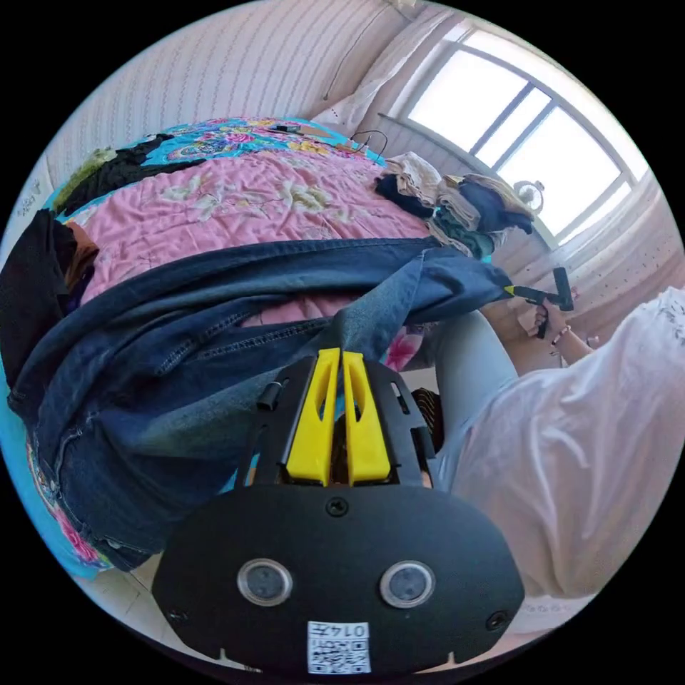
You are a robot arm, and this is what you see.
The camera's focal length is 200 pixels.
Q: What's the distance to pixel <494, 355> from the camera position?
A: Approximately 48 cm.
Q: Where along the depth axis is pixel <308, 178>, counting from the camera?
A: I'd say 62 cm.
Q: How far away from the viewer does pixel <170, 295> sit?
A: 26 cm or so.
